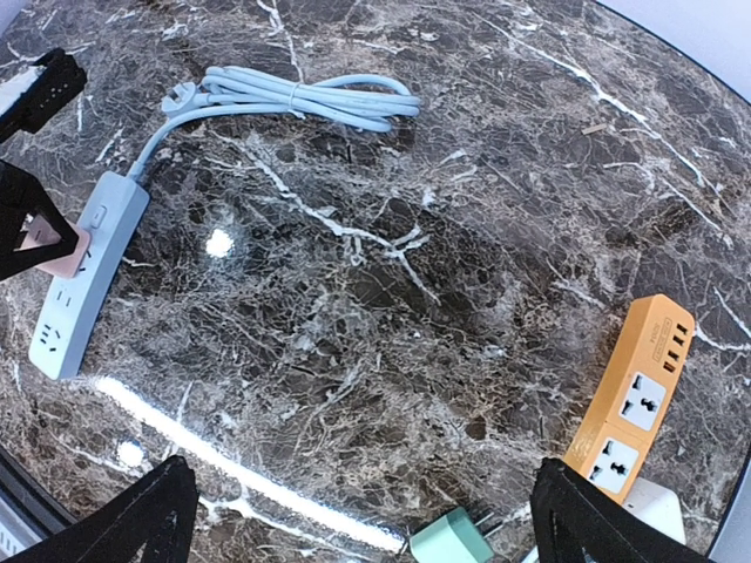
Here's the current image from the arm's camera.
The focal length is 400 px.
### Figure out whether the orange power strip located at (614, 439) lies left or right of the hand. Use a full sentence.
In the photo, the orange power strip located at (614, 439) is found to the right of the gripper.

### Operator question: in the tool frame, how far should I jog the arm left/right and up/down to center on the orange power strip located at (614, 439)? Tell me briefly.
The gripper should go 17.0 centimetres right and 10.6 centimetres down.

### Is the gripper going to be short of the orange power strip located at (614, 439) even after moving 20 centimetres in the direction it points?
Nope.

